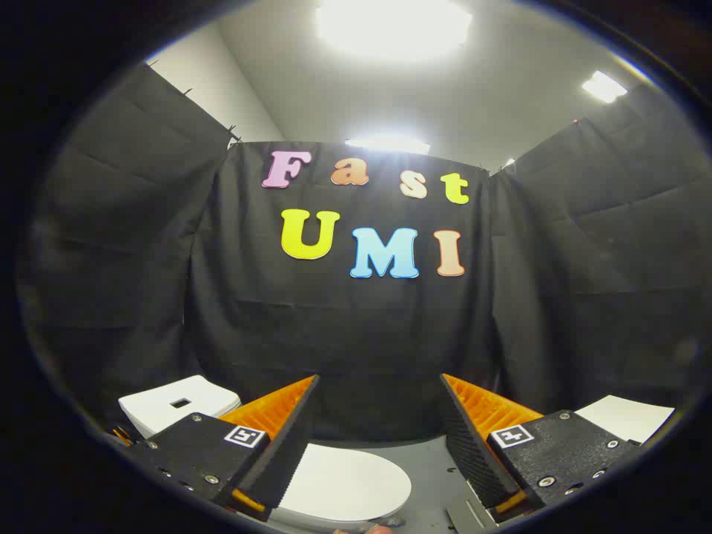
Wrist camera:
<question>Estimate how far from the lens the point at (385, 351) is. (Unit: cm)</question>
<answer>112.4 centimetres</answer>
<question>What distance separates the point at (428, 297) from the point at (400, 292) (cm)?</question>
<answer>14.6 centimetres</answer>
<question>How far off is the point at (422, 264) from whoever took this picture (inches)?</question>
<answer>49.0 inches</answer>
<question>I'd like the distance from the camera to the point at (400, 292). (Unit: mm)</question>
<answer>1204 millimetres</answer>
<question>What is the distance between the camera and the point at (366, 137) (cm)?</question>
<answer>288.5 centimetres</answer>
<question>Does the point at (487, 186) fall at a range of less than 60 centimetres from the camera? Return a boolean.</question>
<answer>false</answer>
